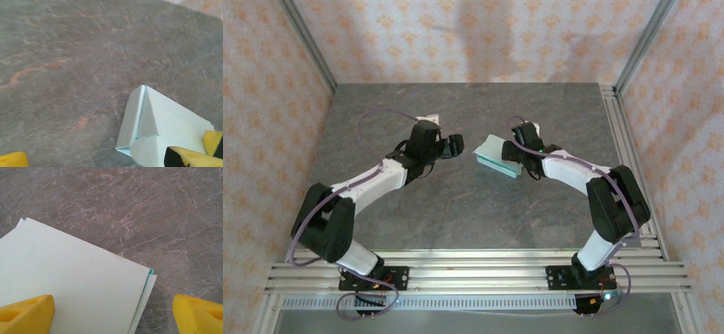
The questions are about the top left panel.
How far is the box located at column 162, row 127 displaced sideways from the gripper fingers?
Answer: Should be 8.4 cm right.
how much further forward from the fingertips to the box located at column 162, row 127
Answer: 9.8 cm ahead.
